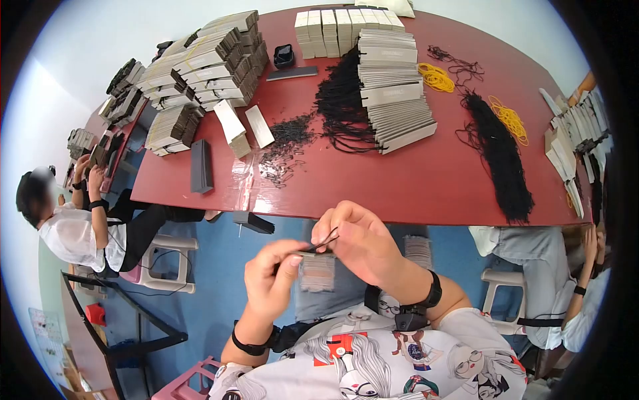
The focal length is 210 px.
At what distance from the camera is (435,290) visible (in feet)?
0.781

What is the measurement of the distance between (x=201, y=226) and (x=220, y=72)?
1112 millimetres

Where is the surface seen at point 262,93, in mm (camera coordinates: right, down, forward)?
(-108, -255, 442)

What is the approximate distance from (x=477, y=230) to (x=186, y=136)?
4.204 ft

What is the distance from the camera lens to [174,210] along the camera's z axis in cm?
84.0

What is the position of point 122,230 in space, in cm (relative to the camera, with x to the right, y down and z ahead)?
(-86.5, 14.7, 65.9)

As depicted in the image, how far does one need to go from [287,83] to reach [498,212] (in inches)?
21.51

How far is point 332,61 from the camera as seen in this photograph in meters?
0.447

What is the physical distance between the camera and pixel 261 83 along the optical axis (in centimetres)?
46.1

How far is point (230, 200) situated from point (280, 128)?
0.558ft

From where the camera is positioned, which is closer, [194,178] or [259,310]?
[259,310]

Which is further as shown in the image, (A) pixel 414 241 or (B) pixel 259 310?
(A) pixel 414 241

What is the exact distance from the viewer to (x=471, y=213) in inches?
11.09

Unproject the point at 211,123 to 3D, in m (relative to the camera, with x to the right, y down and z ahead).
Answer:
(-0.243, -0.193, 0.457)

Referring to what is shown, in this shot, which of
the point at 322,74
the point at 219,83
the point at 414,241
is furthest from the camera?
the point at 414,241

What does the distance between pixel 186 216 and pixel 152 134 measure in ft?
2.275

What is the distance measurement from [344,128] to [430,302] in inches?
13.17

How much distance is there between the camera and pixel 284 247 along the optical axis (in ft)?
0.722

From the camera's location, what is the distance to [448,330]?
0.201 metres

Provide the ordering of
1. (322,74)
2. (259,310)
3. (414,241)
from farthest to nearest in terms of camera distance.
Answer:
(414,241), (322,74), (259,310)

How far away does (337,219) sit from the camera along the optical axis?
0.202m

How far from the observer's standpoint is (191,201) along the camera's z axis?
15.21 inches

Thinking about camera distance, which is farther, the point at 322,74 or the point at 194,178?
the point at 322,74
